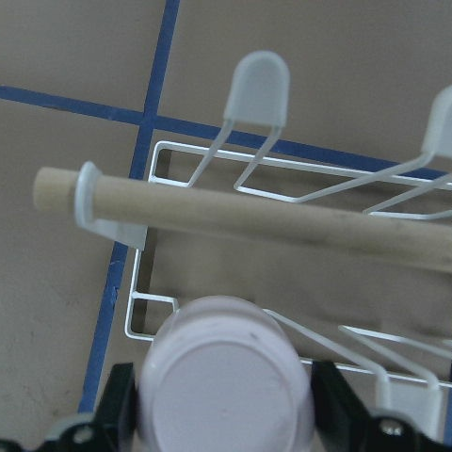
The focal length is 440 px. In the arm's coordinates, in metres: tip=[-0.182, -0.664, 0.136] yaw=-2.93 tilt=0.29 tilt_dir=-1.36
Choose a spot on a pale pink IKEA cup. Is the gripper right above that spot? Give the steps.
Pale pink IKEA cup: at (225, 381)
Going straight down, the gripper lands at: (221, 383)
Gap right in the image ≈ 0.000 m
Gap up in the image ≈ 0.005 m
Image right, in the arm's axes = (cos(yaw), sin(yaw)) = (cos(-2.93), sin(-2.93)) = (-0.978, -0.210)
Image up, in the arm's axes = (-sin(yaw), cos(yaw)) = (0.210, -0.978)
Move = gap right × image right + gap up × image up = 0.000 × (-0.978, -0.210) + 0.005 × (0.210, -0.978) = (0.001, -0.005) m
New position = tip + move = (-0.182, -0.664) + (0.001, -0.005) = (-0.181, -0.669) m
Distance to move = √(0.001² + (-0.005)²) = 0.005 m
Lined up (within 0.02 m)? 0.005 < 0.02, so yes
